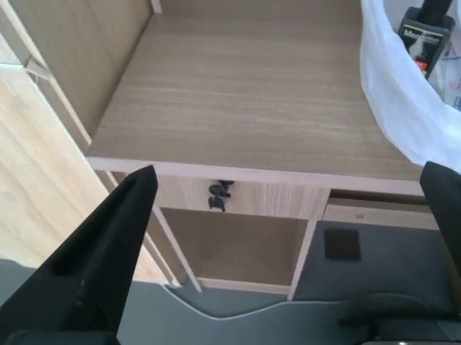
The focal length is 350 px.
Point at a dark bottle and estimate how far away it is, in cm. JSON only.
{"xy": [426, 25], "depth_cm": 41.1}
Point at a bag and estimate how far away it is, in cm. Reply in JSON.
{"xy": [449, 126], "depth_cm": 33.7}
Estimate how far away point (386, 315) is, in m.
1.00
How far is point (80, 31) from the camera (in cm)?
41.9
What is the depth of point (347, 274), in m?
1.07
